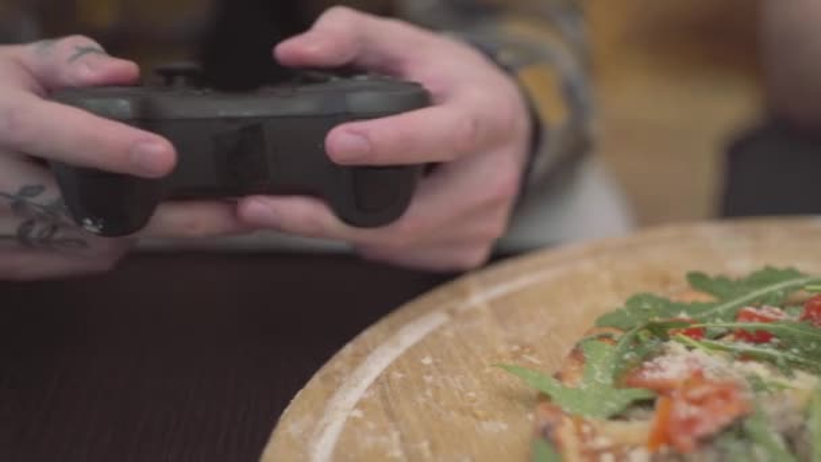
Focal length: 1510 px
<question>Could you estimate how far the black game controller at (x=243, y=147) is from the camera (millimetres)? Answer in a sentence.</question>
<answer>It's about 567 mm away.</answer>
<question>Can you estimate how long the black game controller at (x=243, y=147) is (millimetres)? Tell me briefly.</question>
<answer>144 mm or so.</answer>
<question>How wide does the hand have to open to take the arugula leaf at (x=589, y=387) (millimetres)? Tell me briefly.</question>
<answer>About 27 mm, judging by the image.</answer>
